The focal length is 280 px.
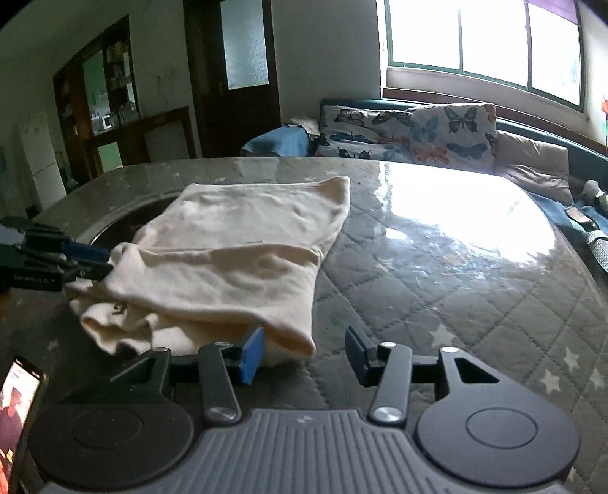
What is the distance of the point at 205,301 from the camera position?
8.08 inches

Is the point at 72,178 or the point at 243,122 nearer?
the point at 243,122

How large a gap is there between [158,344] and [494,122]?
6.309 ft

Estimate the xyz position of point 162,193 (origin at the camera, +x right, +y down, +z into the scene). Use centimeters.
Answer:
(-27.6, -13.4, 49.2)

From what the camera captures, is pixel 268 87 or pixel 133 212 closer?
pixel 133 212

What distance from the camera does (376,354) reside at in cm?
10.0

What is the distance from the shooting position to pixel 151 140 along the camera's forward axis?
8.093 ft

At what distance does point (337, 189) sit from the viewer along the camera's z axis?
0.380 m

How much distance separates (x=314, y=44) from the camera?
5.199ft

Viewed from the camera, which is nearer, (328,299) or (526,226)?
(328,299)

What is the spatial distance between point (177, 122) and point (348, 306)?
2.733m

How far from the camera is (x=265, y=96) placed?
83.47 inches

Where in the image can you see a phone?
(19,418)

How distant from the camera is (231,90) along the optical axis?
2.218m

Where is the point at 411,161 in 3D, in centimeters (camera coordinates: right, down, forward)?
(62.2, -57.9, 148.2)

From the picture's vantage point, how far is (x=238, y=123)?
7.743ft

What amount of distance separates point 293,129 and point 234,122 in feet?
3.776

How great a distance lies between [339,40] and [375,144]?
33.69 inches
